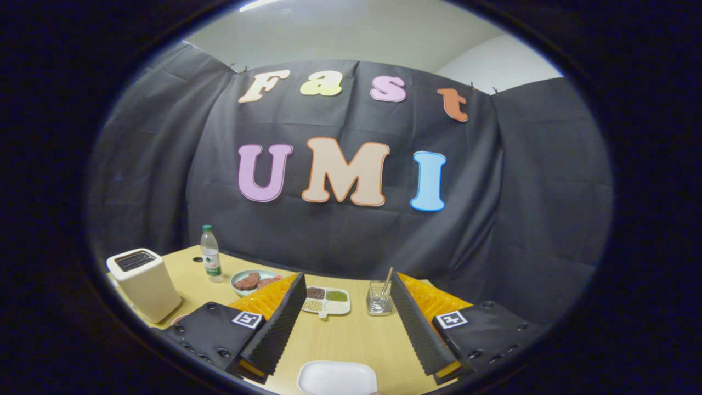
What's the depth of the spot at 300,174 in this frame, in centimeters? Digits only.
75.5
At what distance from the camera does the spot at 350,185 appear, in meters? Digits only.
0.762
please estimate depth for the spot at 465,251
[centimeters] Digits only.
76.4
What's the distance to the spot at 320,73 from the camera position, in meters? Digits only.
0.764
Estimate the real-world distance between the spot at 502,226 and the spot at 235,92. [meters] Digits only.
1.847
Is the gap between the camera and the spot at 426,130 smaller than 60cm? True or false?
false
